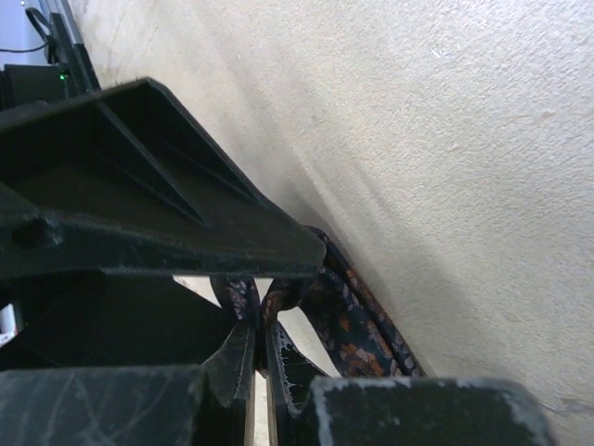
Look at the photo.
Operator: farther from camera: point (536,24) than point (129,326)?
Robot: No
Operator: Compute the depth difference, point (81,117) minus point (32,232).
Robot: About 2.3 cm
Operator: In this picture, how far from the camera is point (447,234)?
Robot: About 12.9 cm
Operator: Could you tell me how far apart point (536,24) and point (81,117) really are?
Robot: About 11.8 cm
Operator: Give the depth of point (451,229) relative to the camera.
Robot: About 12.7 cm
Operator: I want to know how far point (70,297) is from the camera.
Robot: About 14.7 cm
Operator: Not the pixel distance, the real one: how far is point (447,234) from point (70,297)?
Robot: About 13.7 cm
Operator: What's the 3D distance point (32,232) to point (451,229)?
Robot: About 11.4 cm
